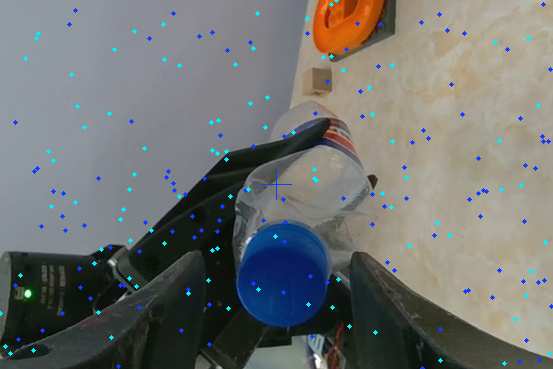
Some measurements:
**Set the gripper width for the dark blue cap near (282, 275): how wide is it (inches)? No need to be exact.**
1 inch

